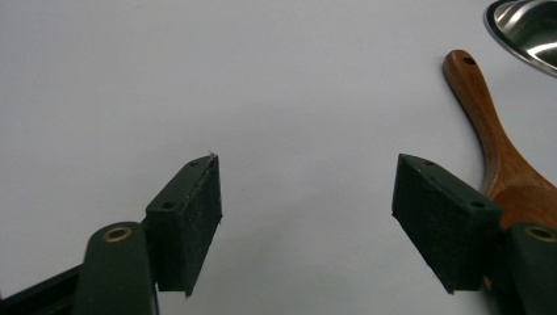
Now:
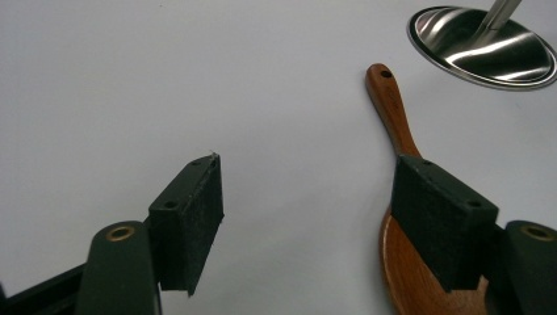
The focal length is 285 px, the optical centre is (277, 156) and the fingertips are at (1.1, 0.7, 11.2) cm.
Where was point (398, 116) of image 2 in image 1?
[486, 104]
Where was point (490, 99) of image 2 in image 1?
out of view
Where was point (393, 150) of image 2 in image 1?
[478, 139]
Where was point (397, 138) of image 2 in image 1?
[485, 127]
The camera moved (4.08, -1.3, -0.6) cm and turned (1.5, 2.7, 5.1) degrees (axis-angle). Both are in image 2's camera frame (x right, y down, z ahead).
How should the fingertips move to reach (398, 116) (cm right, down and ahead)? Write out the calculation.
Same point in image 1: (486, 104)
Lens distortion: small
Without the rotation = (486, 104) rotated by (-1.5, -2.7, -5.1) degrees = (460, 96)
Disparity in x = 460 - 398 = 62 px
Pixels from centre = 460 - 277 = 183 px
Depth = (focal length * move right - pixels from centre * move ahead) / disparity = (285 * 4.08 - 183 * (-0.6)) / 62 = (1162.8 - (-109.8)) / 62 = 1272.6 / 62 = 20.5 cm
Right of the camera ≈ 8.8 cm
Down from the camera ≈ -3.0 cm
Offset = (right, down, depth) - fingertips = (8.8, -3.0, 20.5) - (1.1, 0.7, 11.2) = (7.7, -3.7, 9.3) cm
Would closing now pinch that exact spot? no
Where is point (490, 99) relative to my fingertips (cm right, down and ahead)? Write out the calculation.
Same point in image 1: out of view, so can't triangulate
Estimated depth ≈ 23.9 cm
Right of the camera ≈ 18.1 cm
Down from the camera ≈ -4.9 cm
Offset = (right, down, depth) - fingertips = (18.1, -4.9, 23.9) - (1.1, 0.7, 11.2) = (17.0, -5.6, 12.7) cm
Would closing now pinch that exact spot? no
